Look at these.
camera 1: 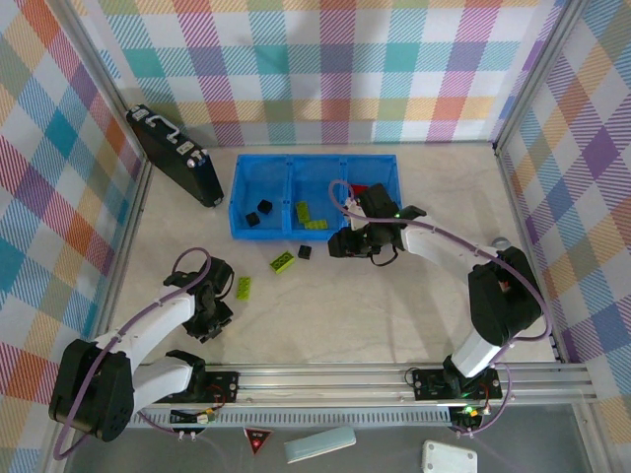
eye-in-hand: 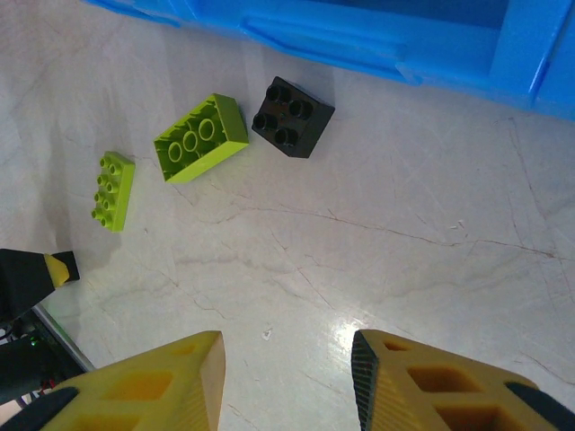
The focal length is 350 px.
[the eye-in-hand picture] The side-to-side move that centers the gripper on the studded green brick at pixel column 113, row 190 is 14.3 cm to the left.
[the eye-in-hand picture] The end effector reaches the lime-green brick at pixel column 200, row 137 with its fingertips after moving 5.3 cm to the left, 2.0 cm up and 14.8 cm forward.
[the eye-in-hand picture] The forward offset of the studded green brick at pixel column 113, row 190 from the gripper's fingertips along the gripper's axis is 20.2 cm.
